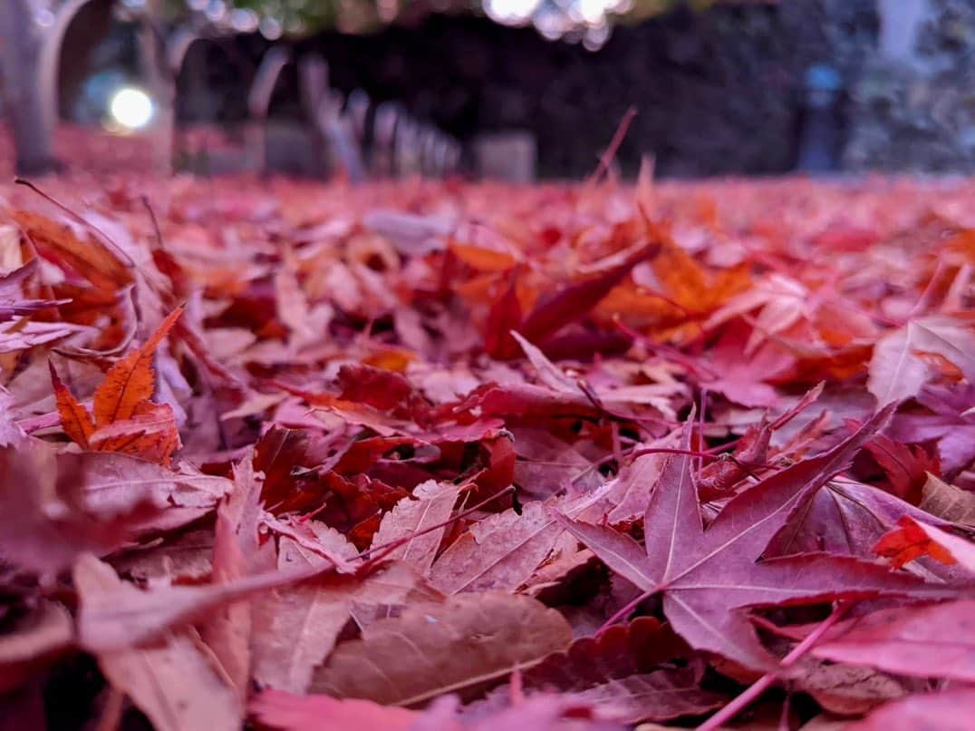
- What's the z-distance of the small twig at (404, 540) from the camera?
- 19.1 centimeters.
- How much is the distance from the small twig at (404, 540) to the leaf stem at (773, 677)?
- 7.2 centimeters.
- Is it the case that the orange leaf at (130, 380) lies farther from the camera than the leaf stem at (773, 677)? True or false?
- True.
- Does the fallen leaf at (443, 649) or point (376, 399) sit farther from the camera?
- Point (376, 399).
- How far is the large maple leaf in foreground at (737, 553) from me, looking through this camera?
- 19.4 centimeters.
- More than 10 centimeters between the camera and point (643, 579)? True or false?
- True.
